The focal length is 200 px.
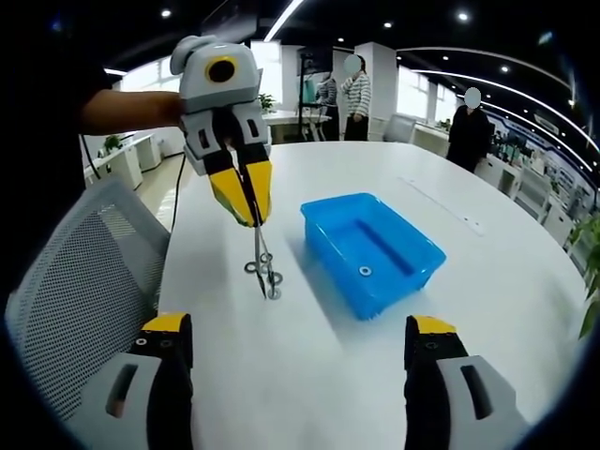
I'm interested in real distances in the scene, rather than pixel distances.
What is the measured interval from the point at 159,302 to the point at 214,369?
11.5 cm

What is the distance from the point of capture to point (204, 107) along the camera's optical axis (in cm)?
14.6

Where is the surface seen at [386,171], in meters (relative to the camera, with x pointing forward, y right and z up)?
(0.551, 0.262, 0.180)

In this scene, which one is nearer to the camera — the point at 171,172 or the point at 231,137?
the point at 231,137

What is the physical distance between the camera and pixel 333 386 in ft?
0.429

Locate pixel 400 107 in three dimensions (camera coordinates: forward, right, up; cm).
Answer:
(382.4, 248.9, 306.6)

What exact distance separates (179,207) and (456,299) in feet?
1.713

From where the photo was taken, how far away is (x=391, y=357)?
5.84 inches

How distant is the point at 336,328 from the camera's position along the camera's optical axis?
18.0 centimetres

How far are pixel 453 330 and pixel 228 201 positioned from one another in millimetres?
164

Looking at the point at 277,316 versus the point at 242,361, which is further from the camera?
the point at 277,316

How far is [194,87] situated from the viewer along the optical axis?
4.78 inches

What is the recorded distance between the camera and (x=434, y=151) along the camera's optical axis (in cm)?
254.7

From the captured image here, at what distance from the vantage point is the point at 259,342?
0.166 metres

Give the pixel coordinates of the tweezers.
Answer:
(257, 249)

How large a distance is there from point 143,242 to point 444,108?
6751 mm

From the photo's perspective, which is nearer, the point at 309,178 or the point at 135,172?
the point at 309,178

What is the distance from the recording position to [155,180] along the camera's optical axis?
102.74 inches
